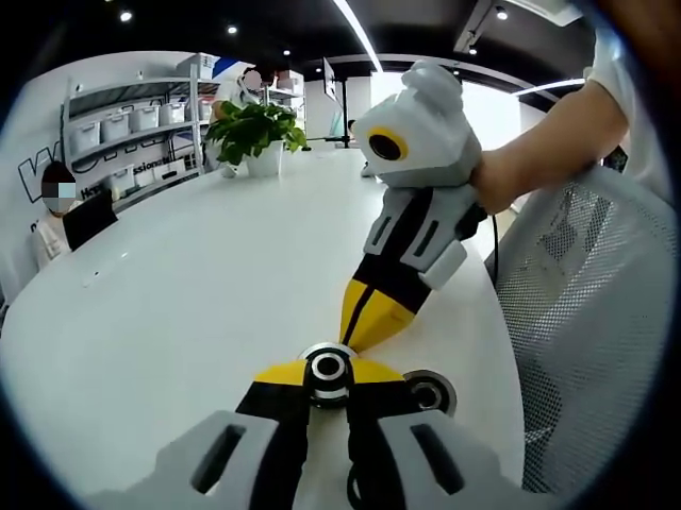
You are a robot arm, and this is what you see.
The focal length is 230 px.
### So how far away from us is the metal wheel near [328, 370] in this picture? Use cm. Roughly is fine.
Approximately 12 cm

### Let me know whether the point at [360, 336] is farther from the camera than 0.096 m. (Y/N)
Y

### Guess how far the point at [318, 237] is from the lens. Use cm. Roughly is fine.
Approximately 31 cm

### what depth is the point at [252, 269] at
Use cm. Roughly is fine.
Approximately 24 cm

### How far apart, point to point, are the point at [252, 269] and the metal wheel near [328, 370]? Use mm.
Approximately 159 mm

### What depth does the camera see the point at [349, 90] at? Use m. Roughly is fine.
Approximately 4.51 m

